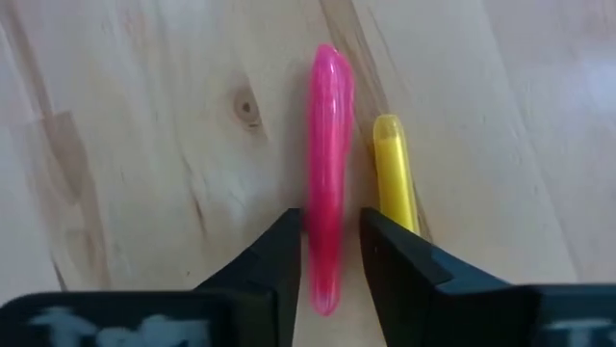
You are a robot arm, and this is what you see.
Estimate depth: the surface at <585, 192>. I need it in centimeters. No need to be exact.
10
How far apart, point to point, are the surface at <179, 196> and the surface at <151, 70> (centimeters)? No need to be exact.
4
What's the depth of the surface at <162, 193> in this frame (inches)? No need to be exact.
4
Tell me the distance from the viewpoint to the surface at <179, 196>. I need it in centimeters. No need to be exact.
10
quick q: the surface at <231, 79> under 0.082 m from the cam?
no
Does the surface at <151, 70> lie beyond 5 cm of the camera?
yes
